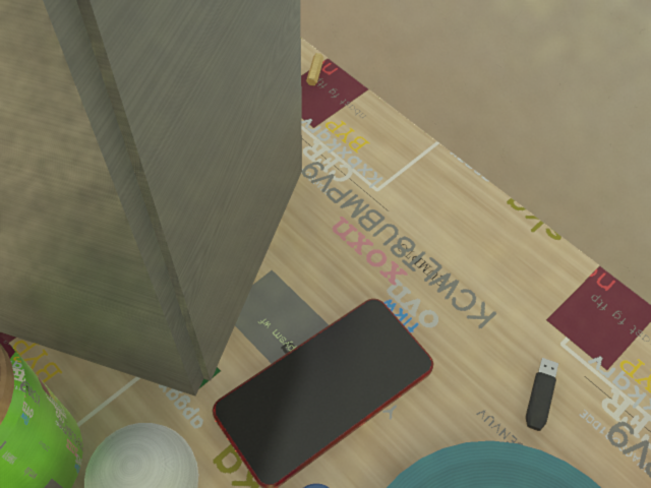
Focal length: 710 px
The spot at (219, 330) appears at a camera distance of 48.3 cm.
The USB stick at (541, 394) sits 49.0 cm from the camera.
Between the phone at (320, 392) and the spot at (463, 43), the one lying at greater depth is the spot at (463, 43).
